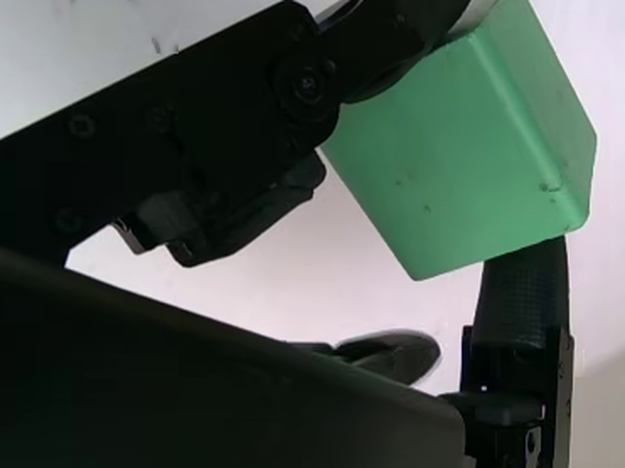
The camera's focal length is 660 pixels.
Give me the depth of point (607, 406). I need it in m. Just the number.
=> 0.528
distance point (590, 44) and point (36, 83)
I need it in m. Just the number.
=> 0.247
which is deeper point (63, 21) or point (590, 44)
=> point (590, 44)
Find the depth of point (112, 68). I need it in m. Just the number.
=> 0.260
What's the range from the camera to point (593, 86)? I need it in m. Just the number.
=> 0.335
